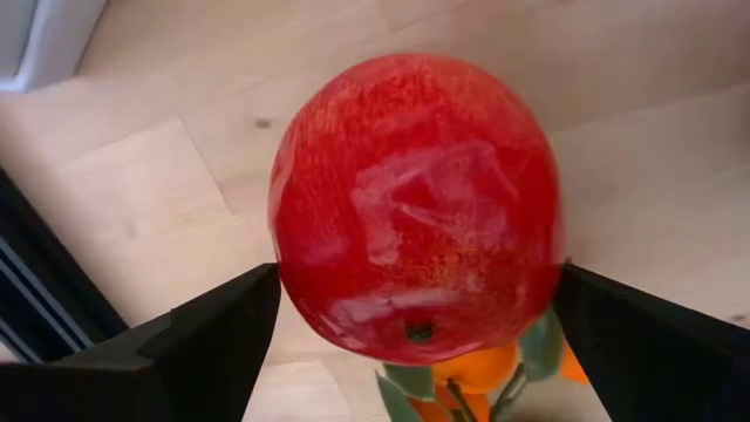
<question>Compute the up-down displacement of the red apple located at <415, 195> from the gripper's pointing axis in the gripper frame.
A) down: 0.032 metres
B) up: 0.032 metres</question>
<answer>B</answer>
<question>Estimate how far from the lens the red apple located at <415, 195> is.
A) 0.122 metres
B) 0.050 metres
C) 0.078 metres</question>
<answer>C</answer>
